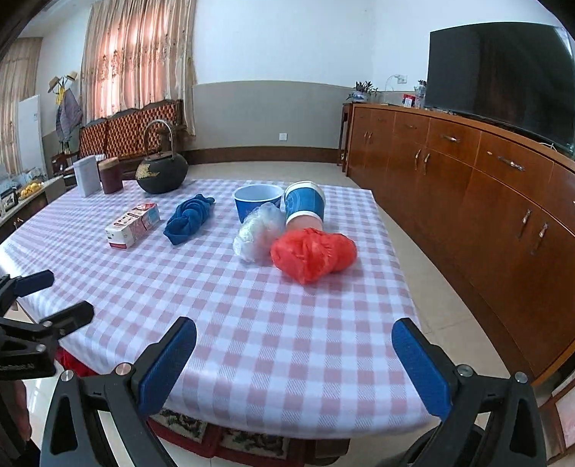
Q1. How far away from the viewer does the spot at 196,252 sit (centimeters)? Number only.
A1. 31.9

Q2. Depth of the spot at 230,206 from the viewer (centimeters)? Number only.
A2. 45.9

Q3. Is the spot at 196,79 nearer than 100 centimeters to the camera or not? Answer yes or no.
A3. No.

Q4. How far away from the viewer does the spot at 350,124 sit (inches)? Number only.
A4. 82.1

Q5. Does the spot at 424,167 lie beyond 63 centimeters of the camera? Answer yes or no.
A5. Yes.

